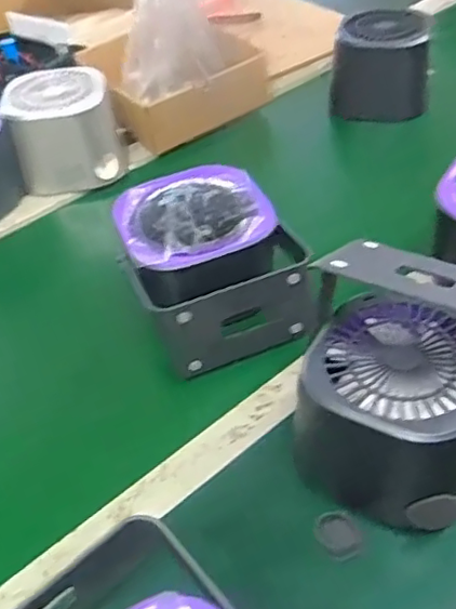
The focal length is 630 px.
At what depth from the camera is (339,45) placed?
2.805 feet

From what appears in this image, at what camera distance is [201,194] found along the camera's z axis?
2.029 feet

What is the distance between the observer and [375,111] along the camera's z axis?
0.872 m

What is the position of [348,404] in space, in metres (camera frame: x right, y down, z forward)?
(0.080, 0.066, 0.410)

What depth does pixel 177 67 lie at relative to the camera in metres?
0.867

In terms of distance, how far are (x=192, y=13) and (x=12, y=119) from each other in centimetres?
27.4

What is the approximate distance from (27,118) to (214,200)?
0.288 m

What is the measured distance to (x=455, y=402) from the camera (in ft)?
1.307

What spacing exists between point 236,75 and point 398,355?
0.547 m

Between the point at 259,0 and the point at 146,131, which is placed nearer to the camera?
the point at 146,131

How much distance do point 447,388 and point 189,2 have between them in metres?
0.637

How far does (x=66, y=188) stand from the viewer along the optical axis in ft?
2.658

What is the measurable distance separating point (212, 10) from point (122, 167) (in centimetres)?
52.6

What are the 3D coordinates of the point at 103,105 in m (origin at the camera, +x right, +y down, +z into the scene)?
(-0.152, -0.242, 0.797)

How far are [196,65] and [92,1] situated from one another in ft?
3.172

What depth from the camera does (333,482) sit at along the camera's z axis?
0.460 m

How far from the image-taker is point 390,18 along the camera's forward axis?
83.6 centimetres

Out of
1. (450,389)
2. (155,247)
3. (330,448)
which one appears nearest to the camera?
(450,389)

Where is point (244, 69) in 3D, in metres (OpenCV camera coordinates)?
(0.023, -0.308, 0.853)

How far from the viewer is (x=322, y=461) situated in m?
0.462

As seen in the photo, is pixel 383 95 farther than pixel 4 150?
Yes

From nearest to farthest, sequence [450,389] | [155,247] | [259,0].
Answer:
[450,389]
[155,247]
[259,0]

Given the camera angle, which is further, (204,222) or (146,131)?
(146,131)
